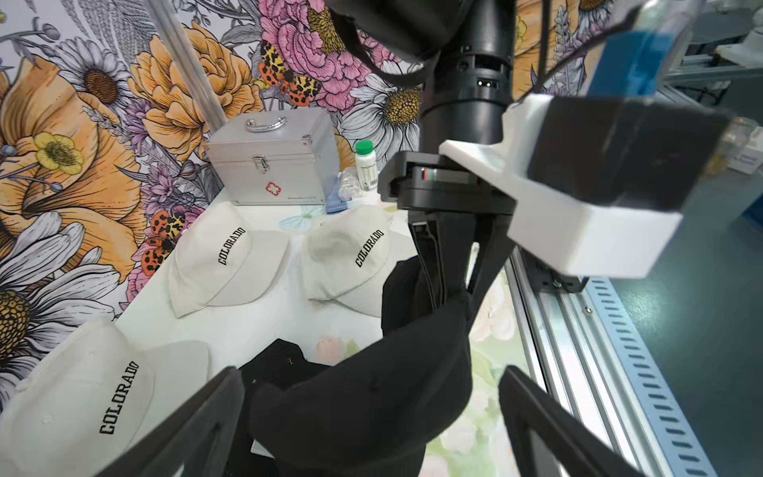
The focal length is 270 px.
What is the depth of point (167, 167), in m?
0.618
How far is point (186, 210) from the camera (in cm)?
67.0
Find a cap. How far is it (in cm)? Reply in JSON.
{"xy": [226, 259], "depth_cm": 51.1}
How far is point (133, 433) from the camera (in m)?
0.348
